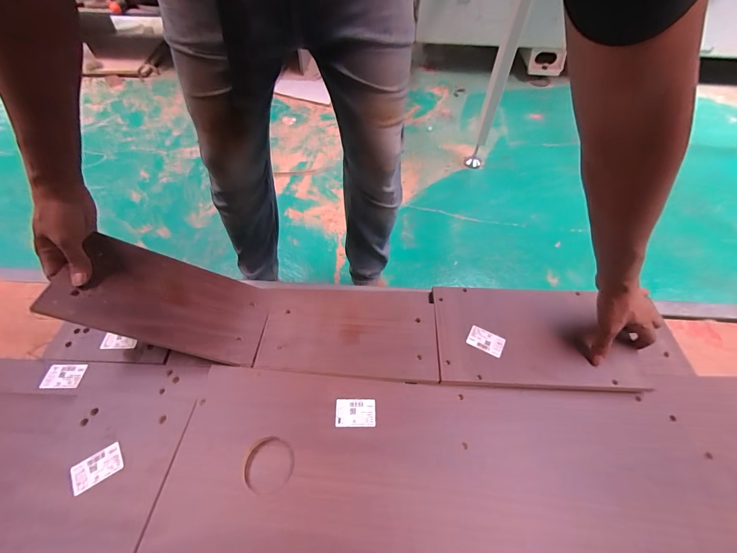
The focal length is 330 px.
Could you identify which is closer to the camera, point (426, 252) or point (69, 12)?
point (69, 12)

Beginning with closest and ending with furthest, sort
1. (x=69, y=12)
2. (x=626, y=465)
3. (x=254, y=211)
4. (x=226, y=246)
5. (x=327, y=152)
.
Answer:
(x=69, y=12) < (x=626, y=465) < (x=254, y=211) < (x=226, y=246) < (x=327, y=152)

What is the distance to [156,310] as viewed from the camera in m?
0.537

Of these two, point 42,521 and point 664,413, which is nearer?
point 42,521

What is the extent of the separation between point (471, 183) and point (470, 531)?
1.284 meters

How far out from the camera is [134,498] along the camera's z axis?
1.439 ft

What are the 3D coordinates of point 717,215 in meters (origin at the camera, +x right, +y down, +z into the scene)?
(1.484, -0.258, 1.407)

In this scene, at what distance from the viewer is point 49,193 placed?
45.5 centimetres

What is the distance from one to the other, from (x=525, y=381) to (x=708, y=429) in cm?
27.1

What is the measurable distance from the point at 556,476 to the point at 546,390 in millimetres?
124

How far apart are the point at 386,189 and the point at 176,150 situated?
1283 millimetres

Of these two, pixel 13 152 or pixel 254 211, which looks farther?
pixel 13 152

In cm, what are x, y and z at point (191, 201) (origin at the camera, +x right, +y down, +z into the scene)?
(-69.1, -29.3, 129.0)

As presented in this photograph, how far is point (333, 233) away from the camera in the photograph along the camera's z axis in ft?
4.038

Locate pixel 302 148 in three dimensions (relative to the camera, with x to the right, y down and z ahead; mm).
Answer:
(-318, -615, 1583)

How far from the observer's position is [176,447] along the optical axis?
1.569ft

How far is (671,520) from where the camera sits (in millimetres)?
441

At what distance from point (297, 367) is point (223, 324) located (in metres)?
0.149

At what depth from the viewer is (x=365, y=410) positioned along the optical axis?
518mm

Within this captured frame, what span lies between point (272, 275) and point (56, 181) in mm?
523

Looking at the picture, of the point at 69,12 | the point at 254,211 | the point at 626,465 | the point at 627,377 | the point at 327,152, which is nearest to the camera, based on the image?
the point at 69,12

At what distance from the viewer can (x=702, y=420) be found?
51.7 cm

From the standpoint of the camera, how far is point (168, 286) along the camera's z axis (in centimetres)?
56.1
